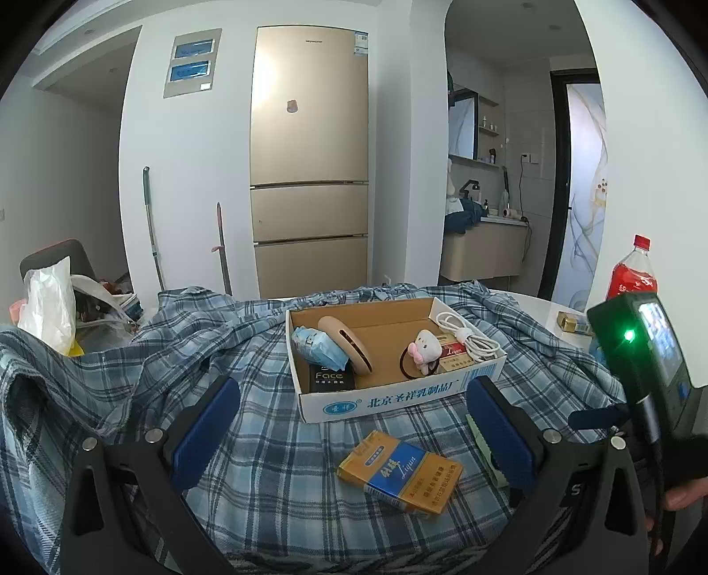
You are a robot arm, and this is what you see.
**Question:** distance from camera to the point at column 235, row 399? Use centimetres. Number only.
**Answer:** 9.8

**Question:** Estimate the distance between the camera and the point at column 277, row 269. Use centimetres. Number only.
**Answer:** 118.4

**Question:** Compare the depth of the point at column 370, row 168 and the point at column 333, row 313; which is closer to the camera?
**Answer:** point at column 333, row 313

**Question:** Estimate the distance between the camera and the point at column 468, row 99. Use centimetres. Number only.
**Answer:** 160.8

**Question:** Can you tell how far the point at column 336, row 385 is from the camera? Use centimetres. Number only.
**Answer:** 26.2

